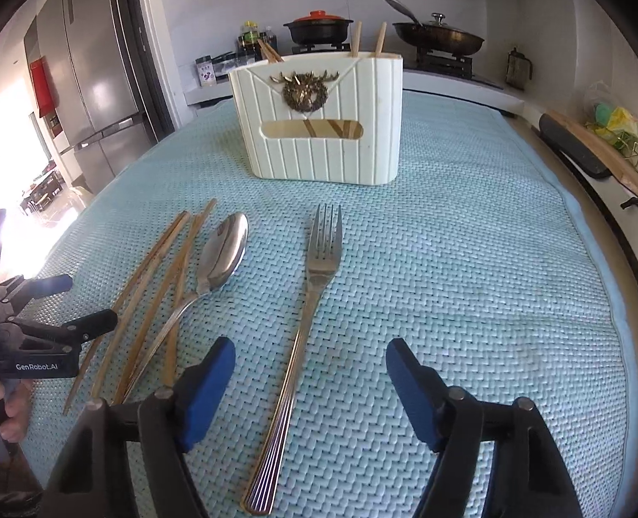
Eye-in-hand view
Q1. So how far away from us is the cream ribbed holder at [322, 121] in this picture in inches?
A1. 8.1

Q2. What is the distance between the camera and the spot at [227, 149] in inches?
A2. 13.9

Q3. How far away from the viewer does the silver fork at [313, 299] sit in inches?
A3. 6.4

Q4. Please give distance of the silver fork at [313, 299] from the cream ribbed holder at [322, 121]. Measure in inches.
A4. 6.0

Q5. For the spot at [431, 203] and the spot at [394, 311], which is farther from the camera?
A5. spot at [431, 203]

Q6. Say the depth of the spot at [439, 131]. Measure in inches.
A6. 13.7

